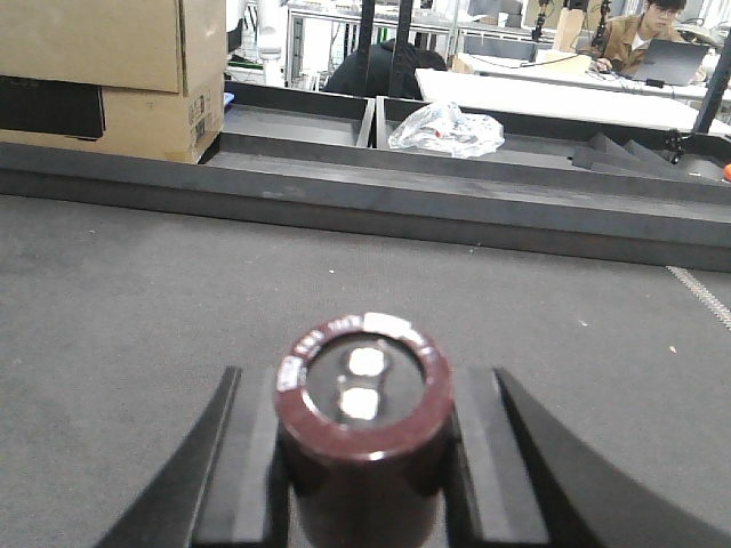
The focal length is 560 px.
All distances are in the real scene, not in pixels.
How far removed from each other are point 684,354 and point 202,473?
25.40 inches

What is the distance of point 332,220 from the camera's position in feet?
2.55

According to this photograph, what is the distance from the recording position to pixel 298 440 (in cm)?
9.0

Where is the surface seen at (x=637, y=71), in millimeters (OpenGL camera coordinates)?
(1230, 840, -2547)

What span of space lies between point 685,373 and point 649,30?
2.66 m

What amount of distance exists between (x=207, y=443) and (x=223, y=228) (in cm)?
69.1

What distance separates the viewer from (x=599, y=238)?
0.77 metres

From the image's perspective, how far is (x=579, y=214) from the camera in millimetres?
754

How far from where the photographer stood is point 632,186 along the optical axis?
0.99 m

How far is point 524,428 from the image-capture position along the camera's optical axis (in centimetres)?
9.1

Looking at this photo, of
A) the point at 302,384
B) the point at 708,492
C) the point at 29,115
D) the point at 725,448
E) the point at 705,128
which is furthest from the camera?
the point at 705,128

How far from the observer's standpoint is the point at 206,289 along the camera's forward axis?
0.63m

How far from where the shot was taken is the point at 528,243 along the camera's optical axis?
0.78 metres

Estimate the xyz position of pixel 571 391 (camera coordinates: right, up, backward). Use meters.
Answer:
(0.198, -0.127, -0.540)

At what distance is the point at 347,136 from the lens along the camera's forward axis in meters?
1.50

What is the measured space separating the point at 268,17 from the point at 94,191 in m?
1.48

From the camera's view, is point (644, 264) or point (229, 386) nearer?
point (229, 386)

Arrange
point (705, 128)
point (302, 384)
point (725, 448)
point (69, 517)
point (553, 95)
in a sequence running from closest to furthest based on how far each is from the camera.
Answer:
point (302, 384), point (69, 517), point (725, 448), point (705, 128), point (553, 95)

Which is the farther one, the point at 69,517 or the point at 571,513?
the point at 69,517

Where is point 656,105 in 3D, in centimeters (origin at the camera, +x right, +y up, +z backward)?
(105.7, 55.2, -205.2)

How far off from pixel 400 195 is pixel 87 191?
0.43m

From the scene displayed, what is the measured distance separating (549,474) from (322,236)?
696mm

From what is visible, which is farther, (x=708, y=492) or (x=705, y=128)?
(x=705, y=128)
